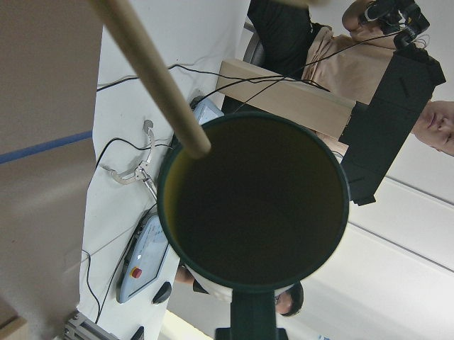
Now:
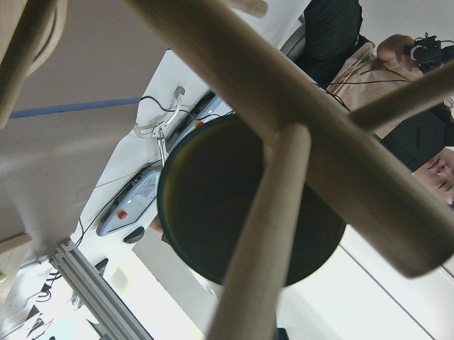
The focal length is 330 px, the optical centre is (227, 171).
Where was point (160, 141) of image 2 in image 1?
[147, 182]
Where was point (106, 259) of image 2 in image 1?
[141, 327]
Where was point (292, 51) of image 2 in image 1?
[254, 59]
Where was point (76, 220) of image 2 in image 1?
[78, 288]
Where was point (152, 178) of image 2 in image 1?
[154, 225]
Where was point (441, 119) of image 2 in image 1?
[419, 60]
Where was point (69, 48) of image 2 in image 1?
out of view
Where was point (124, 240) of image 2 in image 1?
[153, 301]
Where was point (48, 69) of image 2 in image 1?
out of view
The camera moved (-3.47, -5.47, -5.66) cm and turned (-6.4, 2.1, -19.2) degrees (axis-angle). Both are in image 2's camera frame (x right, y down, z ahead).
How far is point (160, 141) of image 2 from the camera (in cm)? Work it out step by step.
In image 1: (147, 182)
Lens distortion: small
With the camera's turn undone = (147, 182) rotated by (6.4, -2.1, 19.2) degrees = (141, 116)
Disparity in y = 116 - 141 = -25 px
Pixels from centre = 116 - 171 = -55 px
Depth = (focal length · move down - pixels from centre · move ahead) / disparity = (330 · (-5.47) - (-55) · (-5.66)) / (-25) = (-1805.1 - 311.3) / (-25) = -2116.4 / (-25) = 84.7 cm
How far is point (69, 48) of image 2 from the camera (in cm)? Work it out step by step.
In image 1: out of view, so can't triangulate
Depth ≈ 32.0 cm
